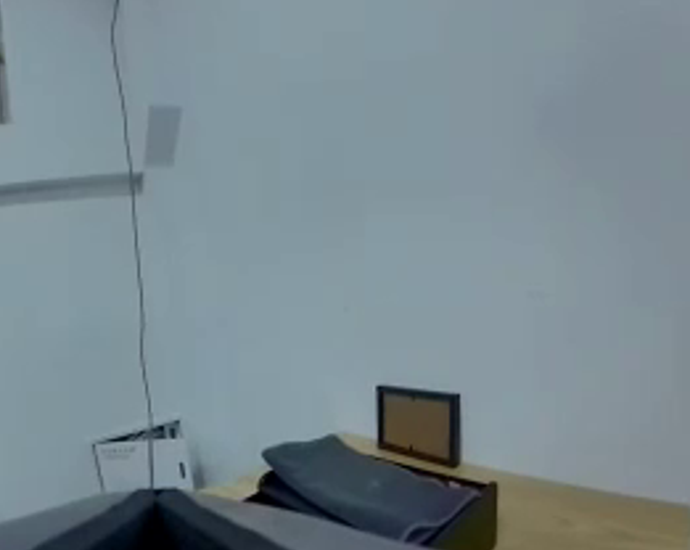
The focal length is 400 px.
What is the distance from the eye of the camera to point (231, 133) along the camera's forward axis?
2.990 ft

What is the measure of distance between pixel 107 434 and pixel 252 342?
1.770 ft

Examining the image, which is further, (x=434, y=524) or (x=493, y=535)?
(x=493, y=535)

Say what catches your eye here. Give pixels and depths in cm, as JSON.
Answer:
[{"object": "box", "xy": [471, 527], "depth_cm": 38.1}]

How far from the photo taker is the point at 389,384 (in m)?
0.708

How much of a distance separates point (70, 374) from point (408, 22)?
1121 mm

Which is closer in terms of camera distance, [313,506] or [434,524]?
[434,524]

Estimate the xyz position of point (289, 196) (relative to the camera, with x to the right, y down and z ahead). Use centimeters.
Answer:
(-10.5, -15.8, 81.4)

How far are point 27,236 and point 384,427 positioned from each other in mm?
1013

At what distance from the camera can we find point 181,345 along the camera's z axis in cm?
115.7

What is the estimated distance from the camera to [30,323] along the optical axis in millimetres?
832

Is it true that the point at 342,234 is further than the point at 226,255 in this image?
No

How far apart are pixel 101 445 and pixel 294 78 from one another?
42.60 inches

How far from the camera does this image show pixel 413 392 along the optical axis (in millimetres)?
669

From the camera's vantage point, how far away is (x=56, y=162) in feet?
2.956

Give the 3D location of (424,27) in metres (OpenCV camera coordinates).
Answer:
(0.136, -0.346, 0.570)

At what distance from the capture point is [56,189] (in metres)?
0.929

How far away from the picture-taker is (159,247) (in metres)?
1.147
